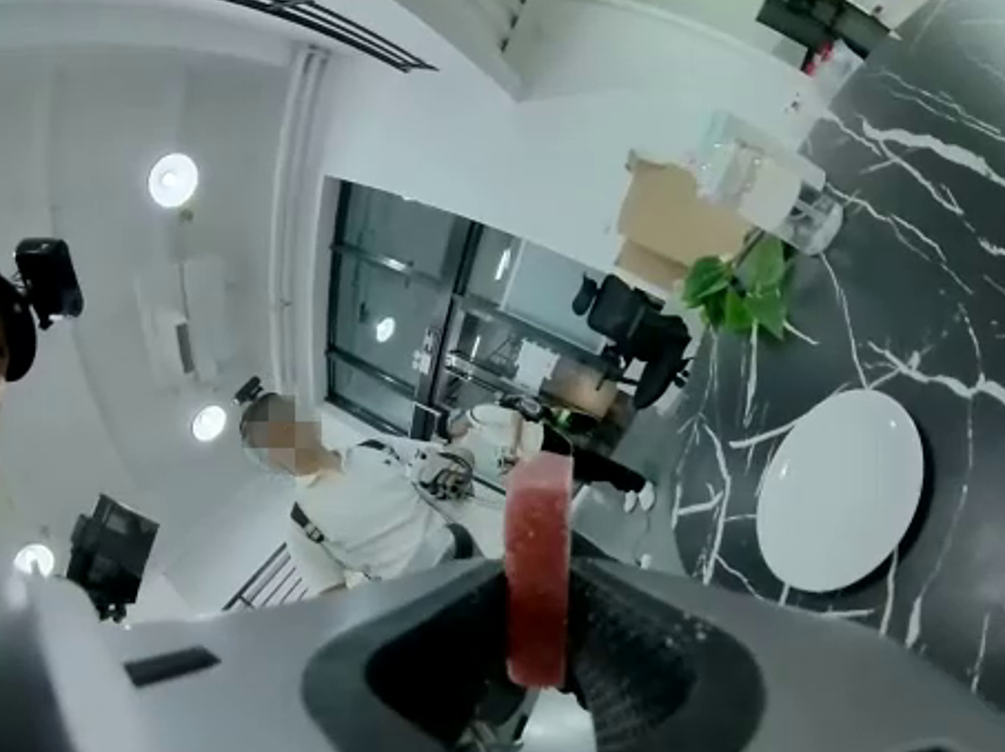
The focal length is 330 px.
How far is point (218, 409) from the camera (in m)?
3.535
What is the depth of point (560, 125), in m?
2.496
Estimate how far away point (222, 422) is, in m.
3.671
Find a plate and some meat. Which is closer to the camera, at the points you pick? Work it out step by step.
Plate: at (841, 489), depth ≈ 18.9 cm
Meat: at (535, 566), depth ≈ 8.9 cm
Compare the depths: 8.9 < 18.9
Closer: meat
